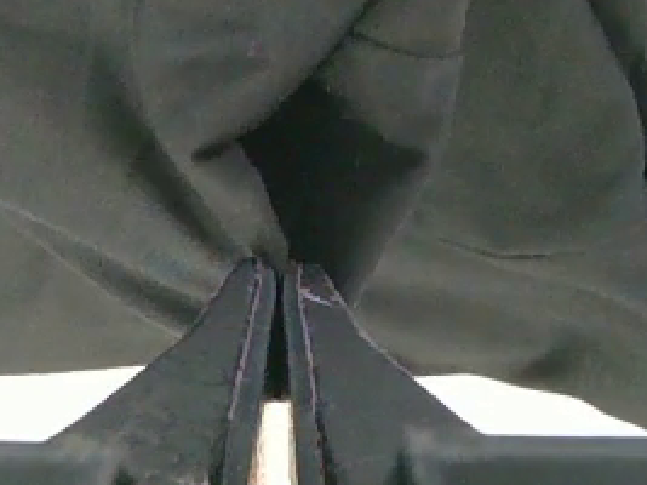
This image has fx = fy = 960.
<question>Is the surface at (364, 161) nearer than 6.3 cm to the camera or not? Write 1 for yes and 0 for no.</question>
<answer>0</answer>
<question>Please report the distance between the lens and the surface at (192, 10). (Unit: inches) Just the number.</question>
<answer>6.4</answer>
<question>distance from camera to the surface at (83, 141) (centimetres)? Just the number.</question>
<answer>17.9</answer>
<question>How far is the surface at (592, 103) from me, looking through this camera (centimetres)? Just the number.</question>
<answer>20.2</answer>
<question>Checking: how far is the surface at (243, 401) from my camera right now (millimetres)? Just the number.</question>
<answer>93</answer>
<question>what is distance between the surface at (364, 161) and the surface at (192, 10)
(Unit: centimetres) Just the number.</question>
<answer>4.1</answer>
